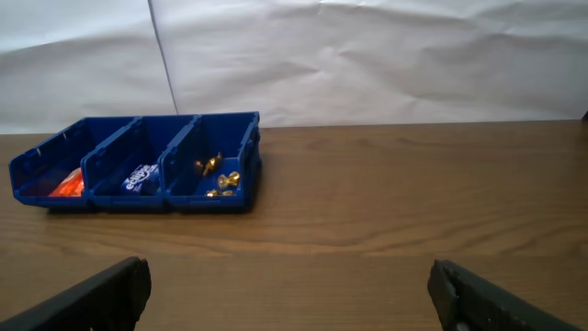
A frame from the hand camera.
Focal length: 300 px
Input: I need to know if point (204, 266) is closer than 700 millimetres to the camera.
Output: yes
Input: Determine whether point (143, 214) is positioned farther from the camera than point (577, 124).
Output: no
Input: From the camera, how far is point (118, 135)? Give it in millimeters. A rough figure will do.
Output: 417 millimetres
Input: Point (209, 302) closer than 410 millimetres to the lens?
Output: yes
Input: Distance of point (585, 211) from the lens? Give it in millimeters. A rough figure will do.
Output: 362 millimetres
